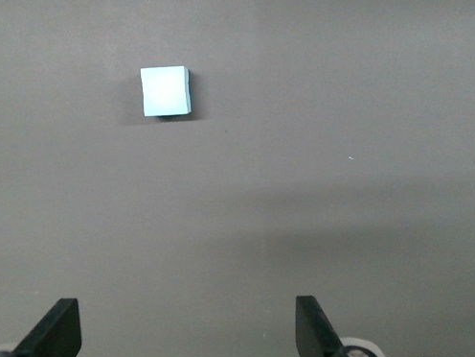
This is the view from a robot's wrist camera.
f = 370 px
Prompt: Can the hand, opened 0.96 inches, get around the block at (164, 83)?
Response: no

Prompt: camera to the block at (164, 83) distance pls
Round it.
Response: 19 inches

